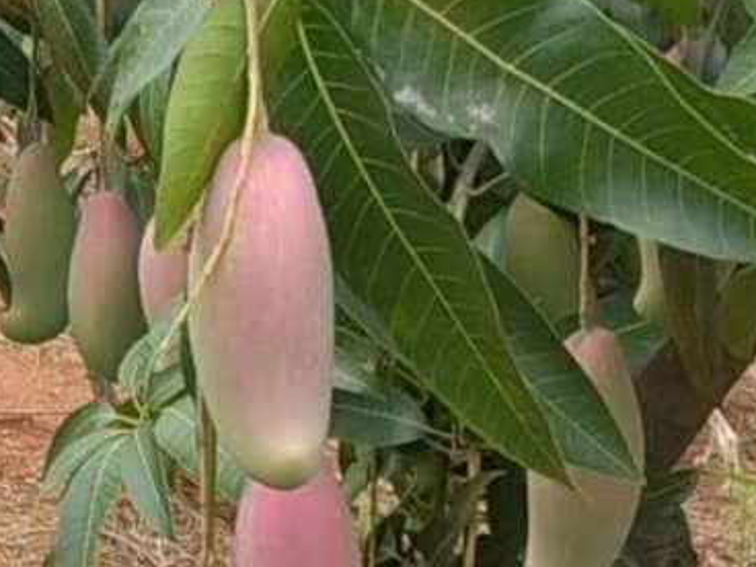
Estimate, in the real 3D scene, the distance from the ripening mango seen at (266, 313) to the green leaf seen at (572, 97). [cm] 17.4 centimeters
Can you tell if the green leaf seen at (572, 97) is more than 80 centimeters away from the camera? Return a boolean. true
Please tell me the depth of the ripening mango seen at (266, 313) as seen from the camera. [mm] 1234 millimeters
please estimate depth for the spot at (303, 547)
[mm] 1402 millimeters
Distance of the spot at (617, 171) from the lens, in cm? 134.3 centimeters
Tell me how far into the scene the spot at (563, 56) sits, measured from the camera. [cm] 132.0 centimeters
